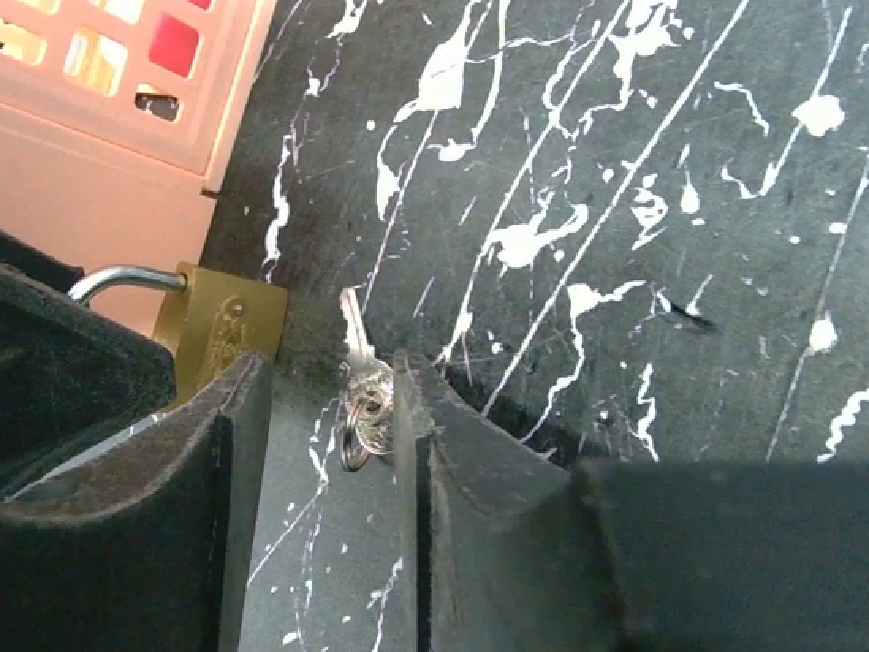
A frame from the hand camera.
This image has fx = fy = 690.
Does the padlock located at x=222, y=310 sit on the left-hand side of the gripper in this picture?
Yep.
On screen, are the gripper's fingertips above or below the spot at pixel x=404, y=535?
Above.
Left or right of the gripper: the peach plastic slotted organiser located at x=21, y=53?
Left.
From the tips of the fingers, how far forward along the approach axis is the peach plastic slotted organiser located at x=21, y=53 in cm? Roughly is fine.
7 cm.
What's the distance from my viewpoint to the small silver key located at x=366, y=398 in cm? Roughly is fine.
16 cm.
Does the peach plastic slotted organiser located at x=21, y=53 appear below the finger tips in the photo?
Nope.
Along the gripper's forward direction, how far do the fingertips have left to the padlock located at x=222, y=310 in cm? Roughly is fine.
2 cm.
